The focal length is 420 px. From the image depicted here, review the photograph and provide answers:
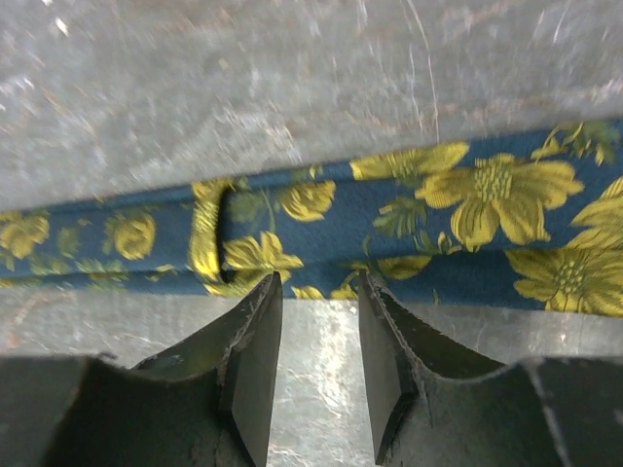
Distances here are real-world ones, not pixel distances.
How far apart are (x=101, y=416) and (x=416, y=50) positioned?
0.531 feet

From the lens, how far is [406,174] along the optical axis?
157 millimetres

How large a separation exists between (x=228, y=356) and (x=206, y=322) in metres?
0.134

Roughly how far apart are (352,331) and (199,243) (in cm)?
7.6

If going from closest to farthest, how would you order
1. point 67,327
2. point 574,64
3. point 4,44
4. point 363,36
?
point 574,64 → point 363,36 → point 67,327 → point 4,44

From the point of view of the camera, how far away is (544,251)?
136 mm

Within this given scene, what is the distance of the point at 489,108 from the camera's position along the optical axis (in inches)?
5.89

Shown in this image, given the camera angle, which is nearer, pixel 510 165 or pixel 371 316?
pixel 371 316

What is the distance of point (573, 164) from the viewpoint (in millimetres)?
128

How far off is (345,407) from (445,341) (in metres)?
0.103

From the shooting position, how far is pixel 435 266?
154 millimetres

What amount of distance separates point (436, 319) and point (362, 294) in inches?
1.60

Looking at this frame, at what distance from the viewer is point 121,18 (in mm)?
228

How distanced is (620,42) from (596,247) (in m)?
0.068

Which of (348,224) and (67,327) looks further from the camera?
(67,327)

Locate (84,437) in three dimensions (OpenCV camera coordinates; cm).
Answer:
(-1.8, 1.7, 3.4)

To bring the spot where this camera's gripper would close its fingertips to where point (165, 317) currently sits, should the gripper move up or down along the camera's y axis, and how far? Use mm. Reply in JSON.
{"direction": "down", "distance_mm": 26}

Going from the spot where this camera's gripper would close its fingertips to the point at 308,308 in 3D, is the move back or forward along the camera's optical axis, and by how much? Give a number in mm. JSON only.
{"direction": "forward", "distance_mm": 33}

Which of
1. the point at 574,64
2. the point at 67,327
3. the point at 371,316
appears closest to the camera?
the point at 371,316

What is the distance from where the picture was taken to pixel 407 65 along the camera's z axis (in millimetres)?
162

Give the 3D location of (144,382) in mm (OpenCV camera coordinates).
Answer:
(-17, 15, 43)

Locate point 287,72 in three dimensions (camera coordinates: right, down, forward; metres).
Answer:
(-0.010, -0.071, 0.185)

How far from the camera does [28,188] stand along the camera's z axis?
0.870 ft

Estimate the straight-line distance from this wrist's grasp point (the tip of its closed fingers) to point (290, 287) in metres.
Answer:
0.033

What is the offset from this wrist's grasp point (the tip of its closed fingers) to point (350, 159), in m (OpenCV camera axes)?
(0.013, -0.048, 0.023)

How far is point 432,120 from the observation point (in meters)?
0.158

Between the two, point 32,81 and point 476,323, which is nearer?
point 476,323
